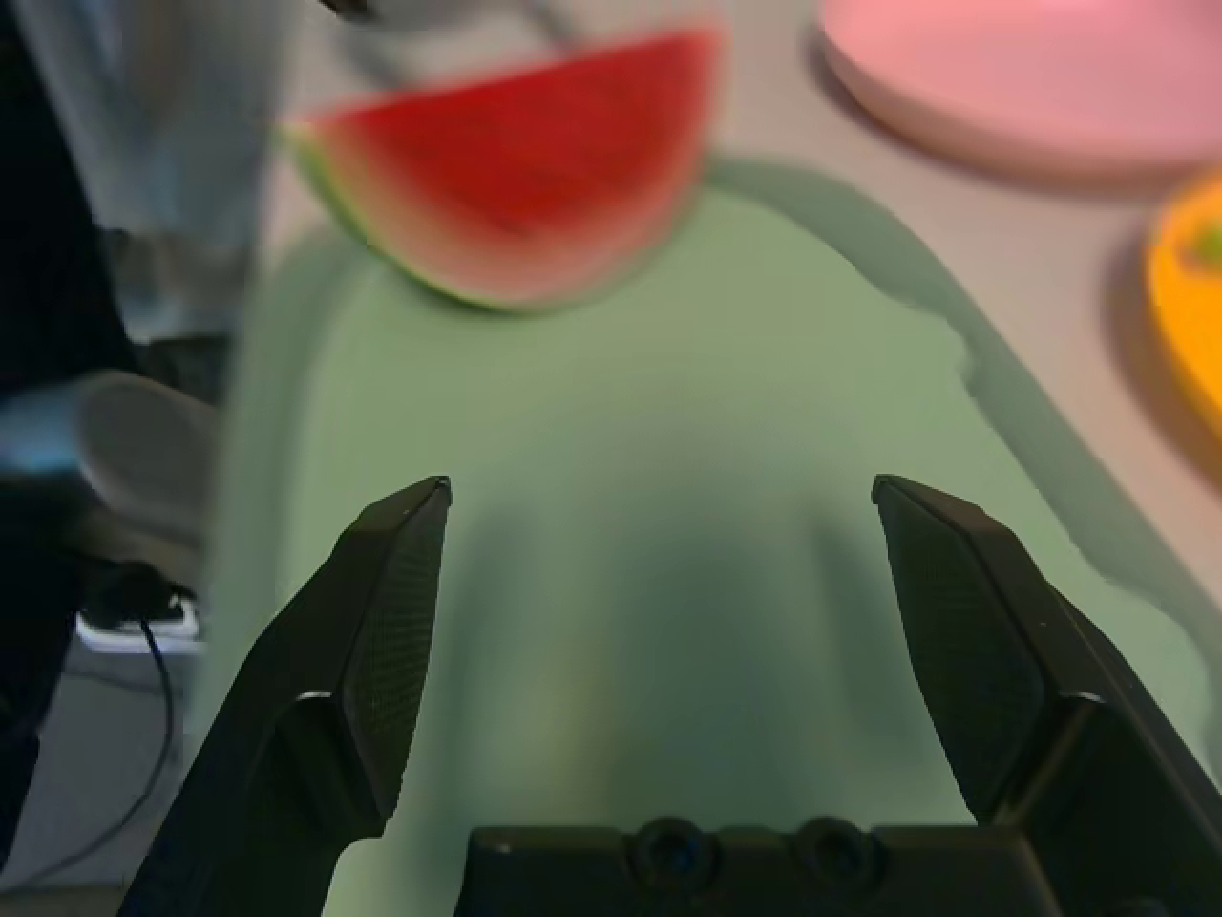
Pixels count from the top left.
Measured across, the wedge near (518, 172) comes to 6.3 cm.
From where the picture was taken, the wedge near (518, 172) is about 20.6 cm away.
